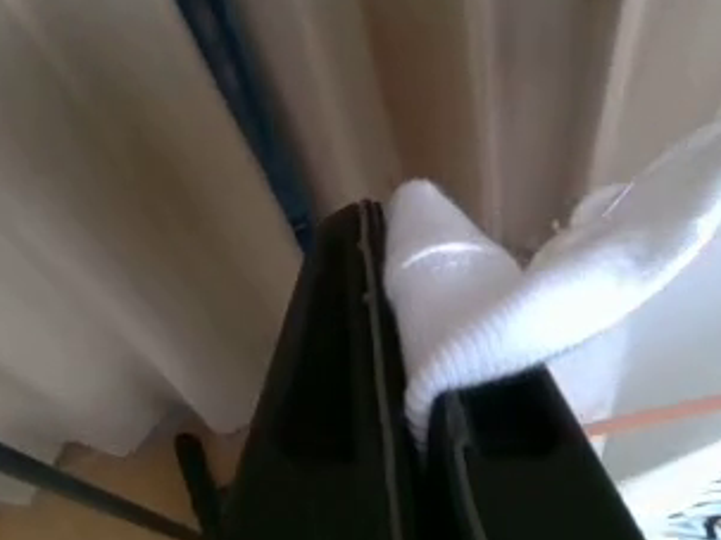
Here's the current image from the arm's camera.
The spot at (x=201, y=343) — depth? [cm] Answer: Looking through the camera, the spot at (x=201, y=343) is about 105.6 cm away.
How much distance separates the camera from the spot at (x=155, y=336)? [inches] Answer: The spot at (x=155, y=336) appears at a camera distance of 37.9 in.
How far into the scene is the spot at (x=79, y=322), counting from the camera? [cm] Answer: In camera coordinates, the spot at (x=79, y=322) has a depth of 89.5 cm.
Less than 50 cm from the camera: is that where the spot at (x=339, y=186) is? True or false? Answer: false
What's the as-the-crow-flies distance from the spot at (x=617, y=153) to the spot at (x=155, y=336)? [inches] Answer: The direct distance between the spot at (x=617, y=153) and the spot at (x=155, y=336) works out to 26.0 in.
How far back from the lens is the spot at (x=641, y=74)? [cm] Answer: The camera is separated from the spot at (x=641, y=74) by 92.0 cm.
